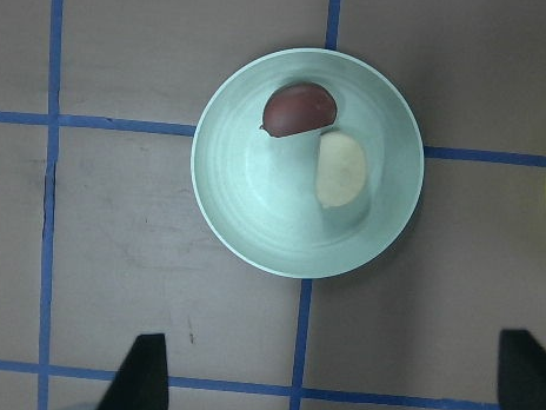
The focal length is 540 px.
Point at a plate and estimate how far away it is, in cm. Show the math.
Location: (253, 177)
Edges: (191, 163), (423, 163)
Size in pixels = 423 - 191 = 232 px
Real size: about 20.0 cm
Depth = focal length * real size / size in pixels = 540 * 20.0 / 232 = 46.6 cm
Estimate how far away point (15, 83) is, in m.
0.489
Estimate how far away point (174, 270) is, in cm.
50.7
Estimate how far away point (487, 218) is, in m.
0.497
